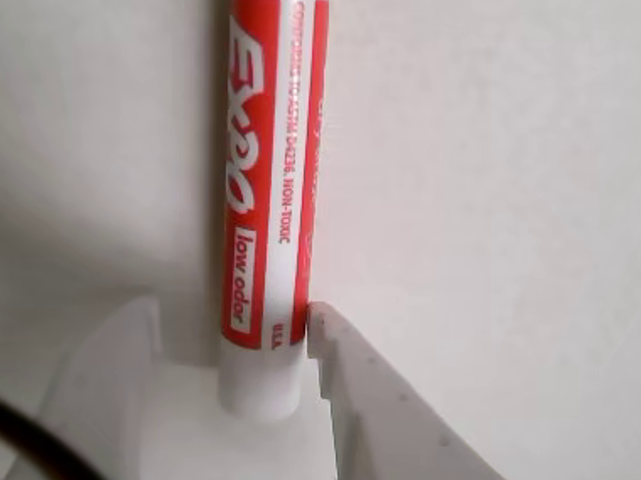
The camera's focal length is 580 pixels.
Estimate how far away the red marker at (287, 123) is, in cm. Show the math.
Actual size: about 1.7 cm
Endpoints: (229, 122), (321, 125)
Apparent size = sqrt((321 - 229)^2 + (125 - 122)^2) = 92 px
Depth = focal length * actual size / apparent size = 580 * 1.7 / 92 = 10.7 cm
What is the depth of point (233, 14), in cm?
10.4
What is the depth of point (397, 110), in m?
0.116
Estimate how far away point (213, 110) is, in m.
0.116
